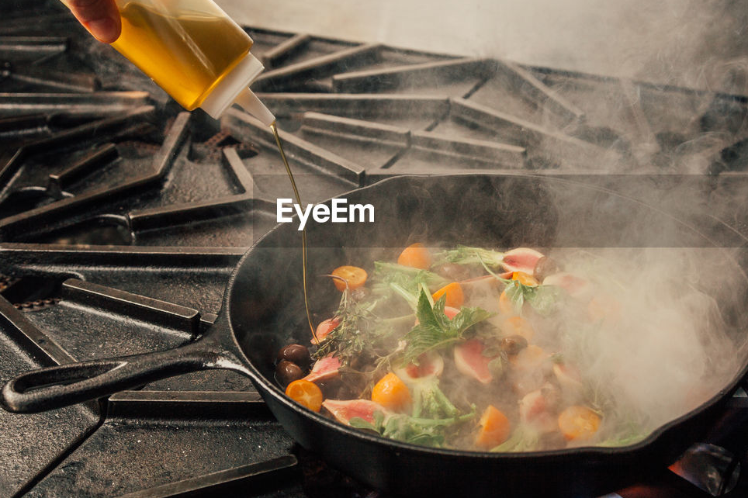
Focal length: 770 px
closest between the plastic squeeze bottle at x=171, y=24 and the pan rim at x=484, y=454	pan rim
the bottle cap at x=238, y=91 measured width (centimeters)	4.0
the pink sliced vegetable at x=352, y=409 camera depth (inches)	16.7
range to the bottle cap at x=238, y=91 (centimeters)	42.3
